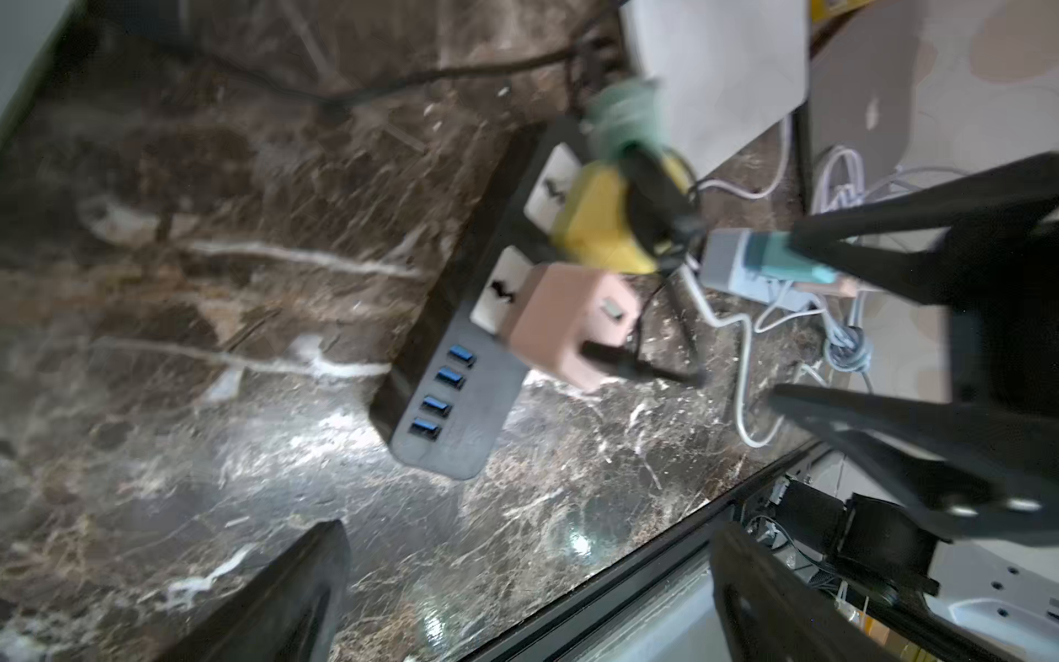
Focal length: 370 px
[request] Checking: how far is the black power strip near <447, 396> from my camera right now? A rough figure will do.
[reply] ~15 cm
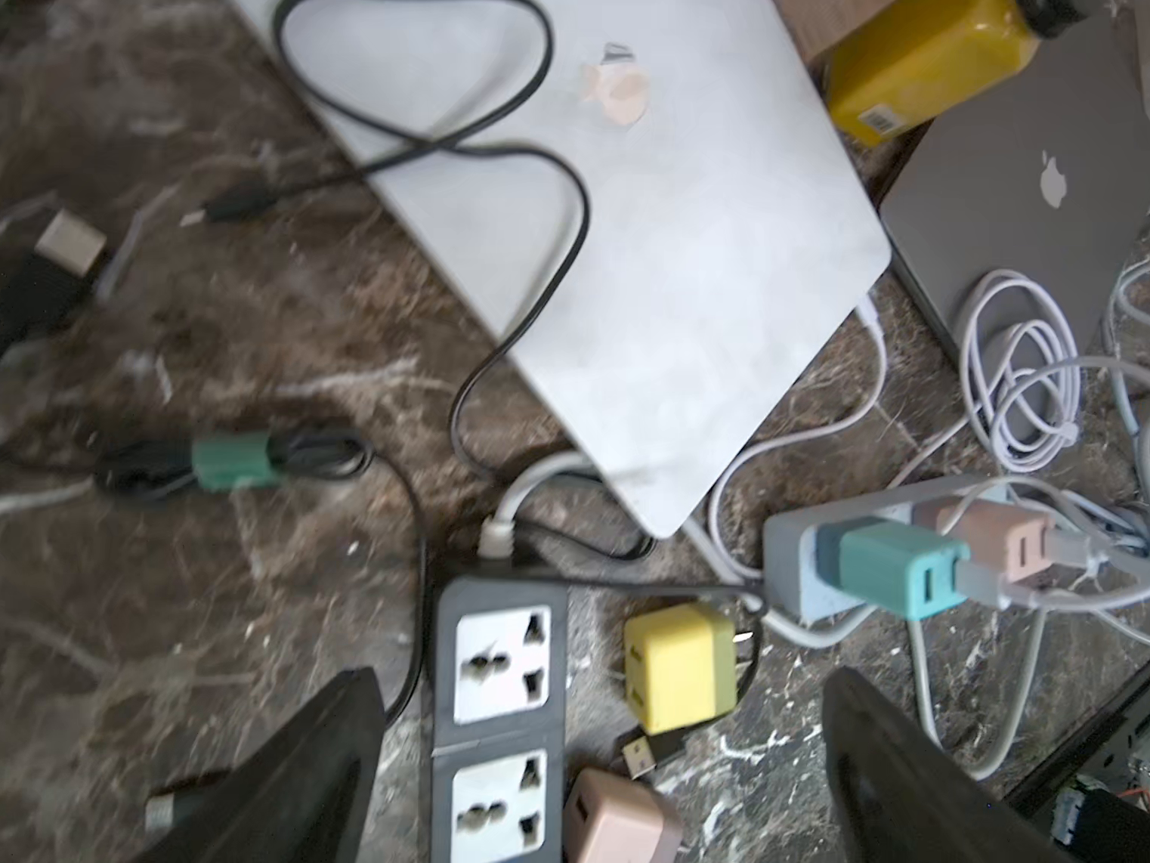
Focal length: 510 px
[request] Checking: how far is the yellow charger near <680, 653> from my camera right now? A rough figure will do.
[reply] ~22 cm
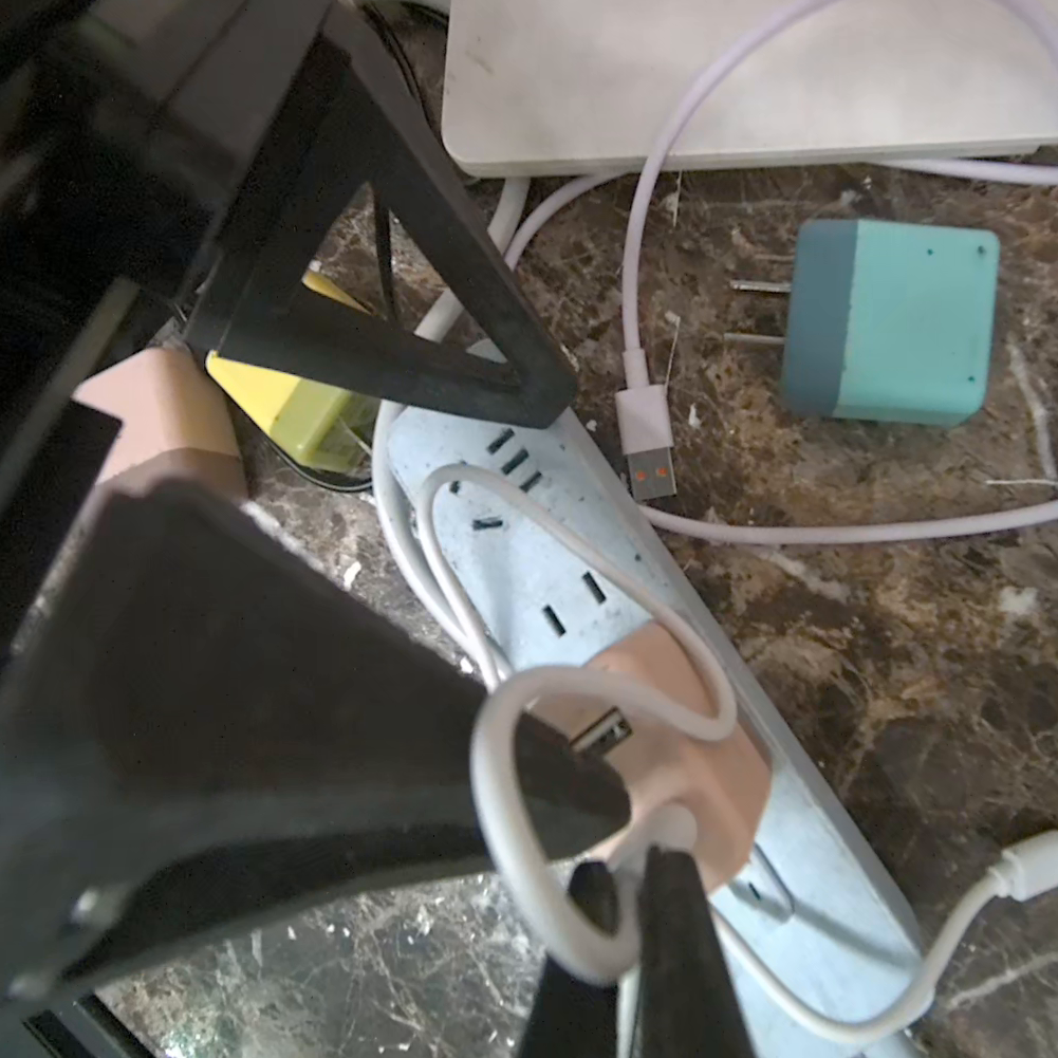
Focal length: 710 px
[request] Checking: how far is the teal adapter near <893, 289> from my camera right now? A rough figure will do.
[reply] ~16 cm
